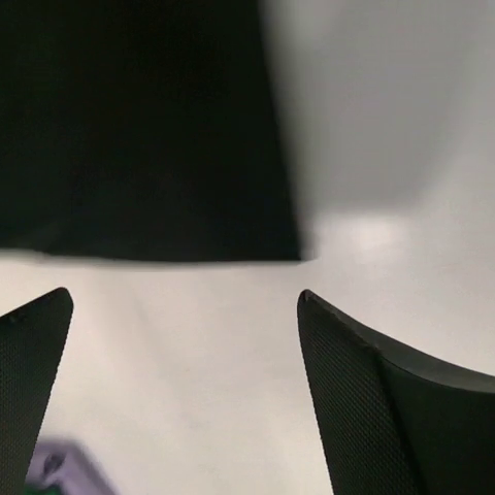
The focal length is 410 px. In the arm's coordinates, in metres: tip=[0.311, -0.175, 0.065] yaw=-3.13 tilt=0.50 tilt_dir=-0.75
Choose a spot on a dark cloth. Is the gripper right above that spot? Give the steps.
Dark cloth: pixel (70, 128)
Going straight down, the gripper lands at: (228, 230)
Gap right in the picture ≈ -0.080 m
Gap up in the picture ≈ 0.042 m
Picture right, in the arm's axes = (cos(yaw), sin(yaw)) = (cos(-3.13), sin(-3.13)) = (-1.000, -0.012)
Picture up, in the arm's axes = (-sin(yaw), cos(yaw)) = (0.012, -1.000)
Move = gap right × picture right + gap up × picture up = -0.080 × (-1.000, -0.012) + 0.042 × (0.012, -1.000) = (0.081, -0.041) m
Goal = tip + move = (0.311, -0.175) + (0.081, -0.041) = (0.392, -0.216) m
Length of the move = √(0.081² + (-0.041)²) = 0.091 m
Lined up (within 0.02 m)? 0.091 ≥ 0.02, so no
